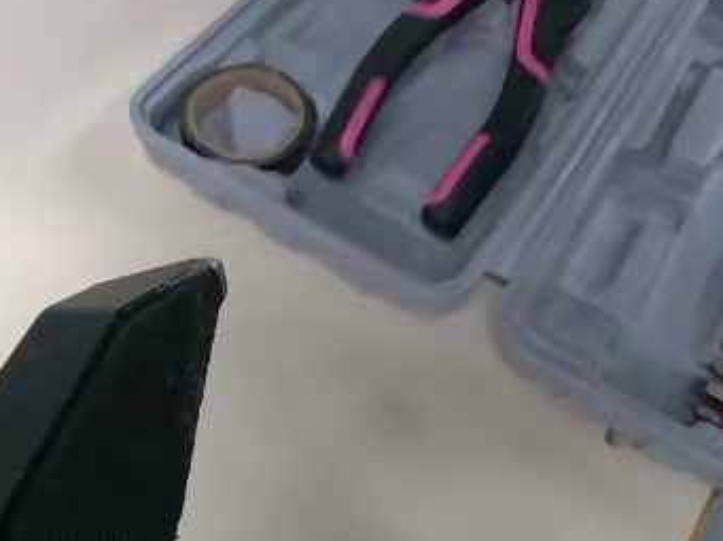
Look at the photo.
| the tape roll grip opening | 41 mm |
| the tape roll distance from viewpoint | 269 mm |
